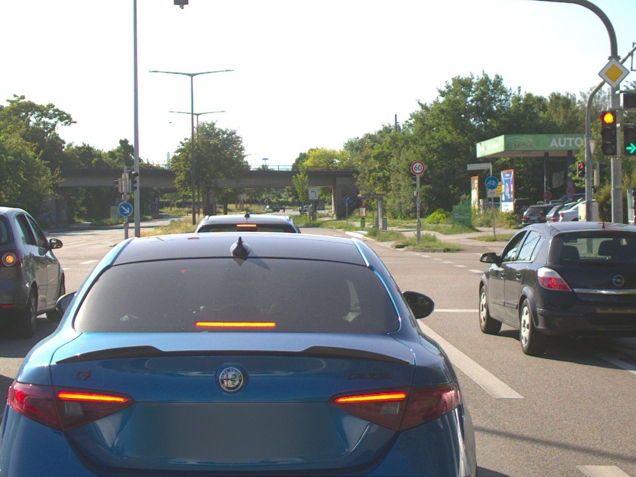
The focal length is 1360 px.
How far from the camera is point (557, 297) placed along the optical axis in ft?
46.2

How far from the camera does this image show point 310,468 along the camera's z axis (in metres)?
4.61

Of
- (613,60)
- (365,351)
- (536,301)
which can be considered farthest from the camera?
(613,60)

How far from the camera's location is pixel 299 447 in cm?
459

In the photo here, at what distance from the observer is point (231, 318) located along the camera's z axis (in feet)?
15.6

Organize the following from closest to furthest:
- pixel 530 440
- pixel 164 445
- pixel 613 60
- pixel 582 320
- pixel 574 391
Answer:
1. pixel 164 445
2. pixel 530 440
3. pixel 574 391
4. pixel 582 320
5. pixel 613 60

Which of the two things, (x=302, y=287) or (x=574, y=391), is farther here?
(x=574, y=391)

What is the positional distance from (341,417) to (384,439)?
175mm

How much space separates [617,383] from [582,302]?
1792mm

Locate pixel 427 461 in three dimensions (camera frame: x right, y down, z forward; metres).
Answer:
(0.37, 0.75, 4.63)

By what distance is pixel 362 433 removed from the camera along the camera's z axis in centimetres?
459

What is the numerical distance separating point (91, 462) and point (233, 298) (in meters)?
0.75

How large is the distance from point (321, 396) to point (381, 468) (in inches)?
12.8

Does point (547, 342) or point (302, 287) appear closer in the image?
point (302, 287)

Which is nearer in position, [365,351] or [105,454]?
[105,454]

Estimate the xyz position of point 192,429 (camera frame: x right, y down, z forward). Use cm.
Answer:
(-41, 62, 446)

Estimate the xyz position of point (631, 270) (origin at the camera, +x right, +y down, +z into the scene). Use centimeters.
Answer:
(325, 33, 1420)

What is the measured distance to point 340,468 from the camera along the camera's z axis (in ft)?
15.2

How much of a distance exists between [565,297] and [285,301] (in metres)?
9.76

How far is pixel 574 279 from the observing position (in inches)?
559

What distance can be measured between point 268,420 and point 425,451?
548mm

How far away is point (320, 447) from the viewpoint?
461cm

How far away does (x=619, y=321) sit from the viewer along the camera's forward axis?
14036 mm
